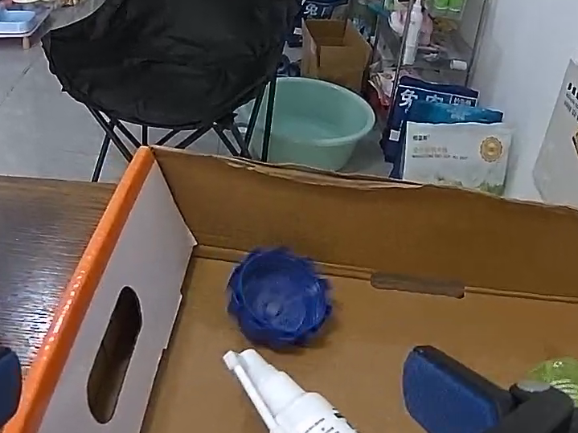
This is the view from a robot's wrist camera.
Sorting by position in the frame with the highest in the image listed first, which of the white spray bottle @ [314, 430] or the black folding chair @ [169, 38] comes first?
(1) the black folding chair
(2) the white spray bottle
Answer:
1
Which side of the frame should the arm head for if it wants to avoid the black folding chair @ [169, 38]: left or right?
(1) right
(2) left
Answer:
1
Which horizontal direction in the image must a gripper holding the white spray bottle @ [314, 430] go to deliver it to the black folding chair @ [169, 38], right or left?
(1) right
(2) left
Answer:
2
